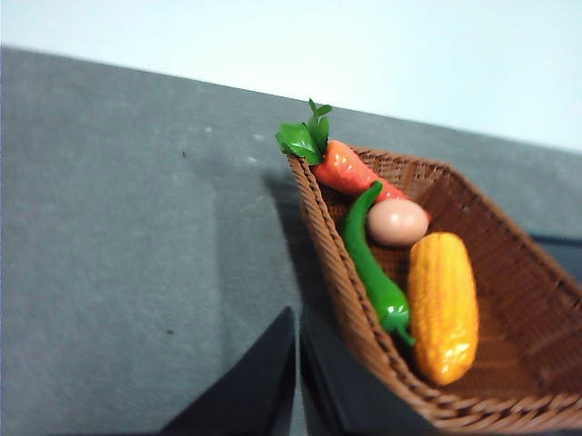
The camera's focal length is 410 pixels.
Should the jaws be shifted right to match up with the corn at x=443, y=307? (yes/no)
Yes
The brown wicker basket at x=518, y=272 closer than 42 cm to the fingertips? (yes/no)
Yes
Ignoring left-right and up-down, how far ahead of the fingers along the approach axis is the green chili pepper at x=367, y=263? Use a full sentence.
In the gripper's forward direction, the gap from the tips to the green chili pepper at x=367, y=263 measures 16.4 cm.
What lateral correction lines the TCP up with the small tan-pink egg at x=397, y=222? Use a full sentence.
The sideways correction needed to align the end effector with the small tan-pink egg at x=397, y=222 is 8.8 cm right.
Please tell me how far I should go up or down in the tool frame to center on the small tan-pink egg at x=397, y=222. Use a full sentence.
The up/down offset of the small tan-pink egg at x=397, y=222 from the tool axis, in the gripper's own frame, is 6.1 cm down.
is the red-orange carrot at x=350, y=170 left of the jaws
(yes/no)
No
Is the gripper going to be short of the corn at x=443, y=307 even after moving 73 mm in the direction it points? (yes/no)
Yes
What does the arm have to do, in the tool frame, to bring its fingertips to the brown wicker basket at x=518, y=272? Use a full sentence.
Measured from the fingertips in the gripper's own frame, the brown wicker basket at x=518, y=272 lies 18.1 cm right, 9.1 cm down and 20.1 cm forward.
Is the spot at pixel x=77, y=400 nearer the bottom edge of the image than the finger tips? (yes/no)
Yes.
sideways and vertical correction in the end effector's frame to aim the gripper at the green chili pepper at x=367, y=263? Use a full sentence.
The alignment correction needed for the green chili pepper at x=367, y=263 in the tool frame is 5.0 cm right and 6.5 cm down.
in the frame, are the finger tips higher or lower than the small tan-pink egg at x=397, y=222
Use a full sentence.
The finger tips are lower in the frame.
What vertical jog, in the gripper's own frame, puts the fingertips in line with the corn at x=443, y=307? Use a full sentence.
The up/down move of the end effector in its own frame that lines it up with the corn at x=443, y=307 is 7.7 cm down.
